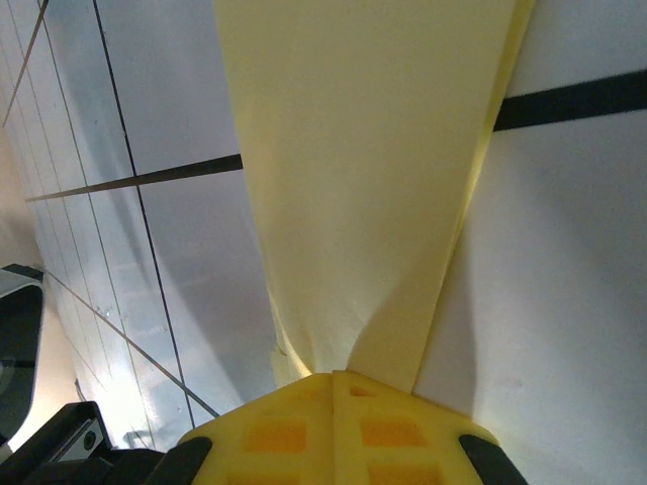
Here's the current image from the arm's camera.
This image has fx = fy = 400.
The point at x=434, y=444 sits 6.1 cm from the camera.
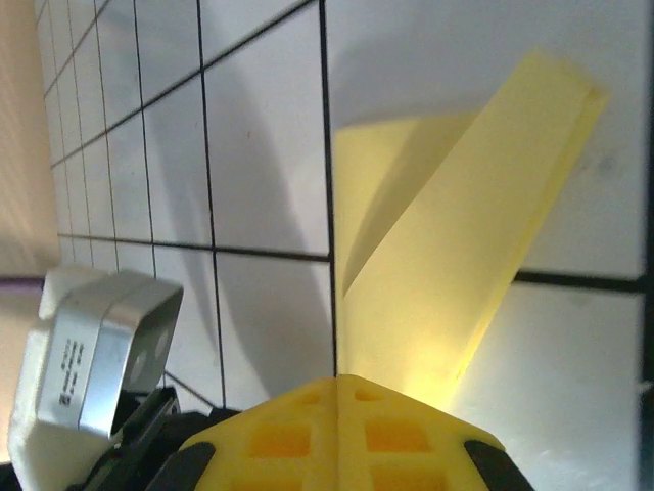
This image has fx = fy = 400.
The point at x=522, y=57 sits 10.0 cm from the camera.
